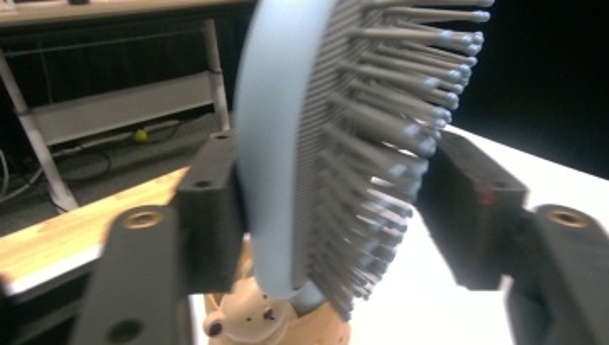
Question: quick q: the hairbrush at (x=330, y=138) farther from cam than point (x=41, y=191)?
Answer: no

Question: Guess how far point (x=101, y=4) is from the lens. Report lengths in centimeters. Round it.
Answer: 106 centimeters

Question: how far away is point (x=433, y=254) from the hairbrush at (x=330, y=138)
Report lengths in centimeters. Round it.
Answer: 25 centimeters

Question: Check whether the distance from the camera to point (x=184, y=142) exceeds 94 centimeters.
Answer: yes

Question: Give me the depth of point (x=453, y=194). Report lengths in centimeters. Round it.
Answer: 9 centimeters

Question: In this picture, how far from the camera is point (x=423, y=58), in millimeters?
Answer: 86 millimeters

